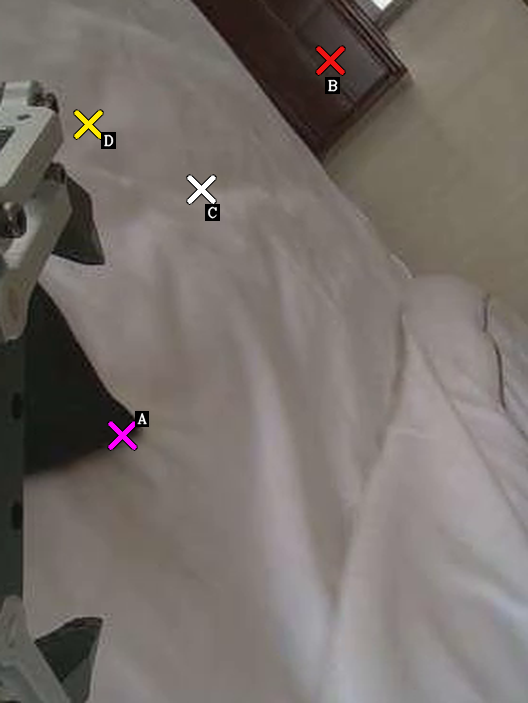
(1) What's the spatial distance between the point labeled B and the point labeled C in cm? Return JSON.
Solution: {"answer_cm": 241.4}
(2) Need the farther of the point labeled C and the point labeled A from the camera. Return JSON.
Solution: {"answer": "point labeled C"}
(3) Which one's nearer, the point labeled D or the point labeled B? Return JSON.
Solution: {"answer": "point labeled D"}
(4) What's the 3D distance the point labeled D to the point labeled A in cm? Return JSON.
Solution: {"answer_cm": 36.4}
